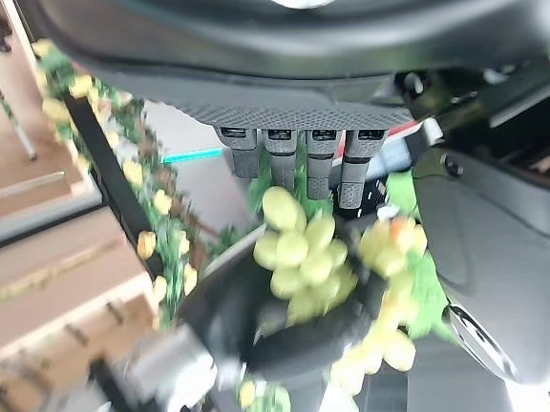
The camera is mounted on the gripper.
Find the real distance, not the image one, between point (511,224) and point (167,355). Report lengths in cm. Answer in a sentence. -> I get 21.1 centimeters.
What depth would a depth sensor at the camera report for point (524,319)? Report lengths in cm. Tell me briefly. -> Approximately 5.9 centimeters.
What is the distance between the camera and point (511,224)? Report lengths in cm. Tell me briefly. -> Approximately 5.2 centimeters.
Please give distance of point (371,125) from point (524,319). Report lengths in cm. Tell me briefly. -> Around 6.0 centimeters, point to point.
State how much farther from the camera point (167,355) is than point (371,125). Report lengths in cm. Tell me briefly. -> Roughly 11.7 centimeters farther from the camera.
Looking at this photo, what's the depth of point (498,277)? Report lengths in cm. Answer in a sentence. -> That's 6.0 centimeters.
How much distance separates the camera from point (53,6)? Report lengths in cm. Answer in a sentence. -> Its depth is about 4.6 centimeters.
